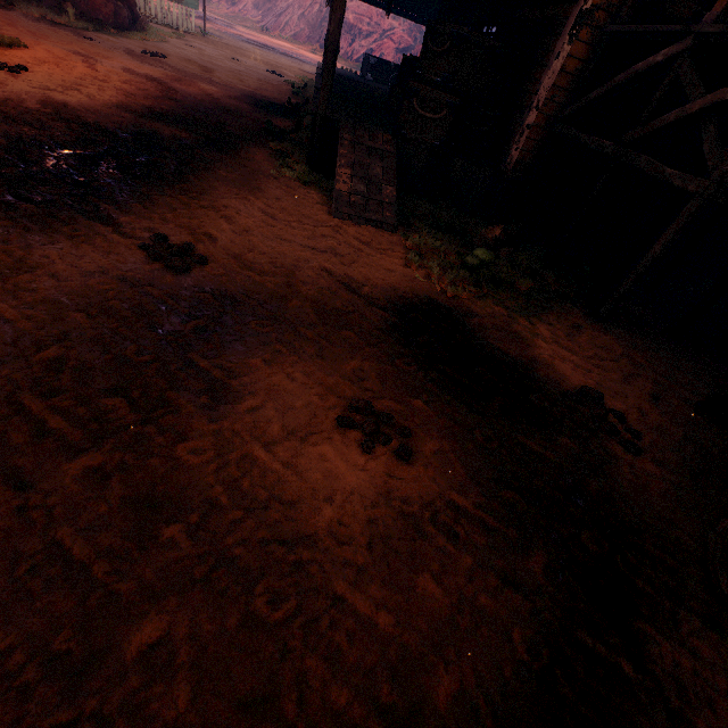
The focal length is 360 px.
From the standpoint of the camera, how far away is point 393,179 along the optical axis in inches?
256

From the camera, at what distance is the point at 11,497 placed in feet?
6.01

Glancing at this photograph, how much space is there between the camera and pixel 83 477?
6.56ft

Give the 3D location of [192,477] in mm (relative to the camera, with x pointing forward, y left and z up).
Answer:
(2164, 1018, -673)

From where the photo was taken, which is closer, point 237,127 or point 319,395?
point 319,395

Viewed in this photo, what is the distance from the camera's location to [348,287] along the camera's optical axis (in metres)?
4.30

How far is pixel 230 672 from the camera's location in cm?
158

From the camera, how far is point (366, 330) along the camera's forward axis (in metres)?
3.74

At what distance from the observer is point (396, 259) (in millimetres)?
5180

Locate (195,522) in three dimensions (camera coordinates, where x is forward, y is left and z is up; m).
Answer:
(1.98, 0.92, -0.86)

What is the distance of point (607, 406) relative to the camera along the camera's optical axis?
3.86 metres

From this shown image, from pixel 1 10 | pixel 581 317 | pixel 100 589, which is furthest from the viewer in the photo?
pixel 1 10

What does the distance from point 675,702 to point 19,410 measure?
4.04m

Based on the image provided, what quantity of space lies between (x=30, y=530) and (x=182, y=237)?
3.25 metres

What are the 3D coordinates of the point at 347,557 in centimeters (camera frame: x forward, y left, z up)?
(205, 9, -109)

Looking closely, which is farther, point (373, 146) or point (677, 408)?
point (373, 146)

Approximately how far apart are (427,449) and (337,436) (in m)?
0.70

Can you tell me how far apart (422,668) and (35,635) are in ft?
5.59

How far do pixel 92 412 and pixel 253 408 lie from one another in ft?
3.18

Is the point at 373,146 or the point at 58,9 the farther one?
the point at 58,9

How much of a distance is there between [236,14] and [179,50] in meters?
47.9

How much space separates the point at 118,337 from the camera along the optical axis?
9.20ft

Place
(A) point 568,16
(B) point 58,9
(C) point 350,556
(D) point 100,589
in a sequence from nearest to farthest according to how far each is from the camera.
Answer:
(D) point 100,589
(C) point 350,556
(A) point 568,16
(B) point 58,9
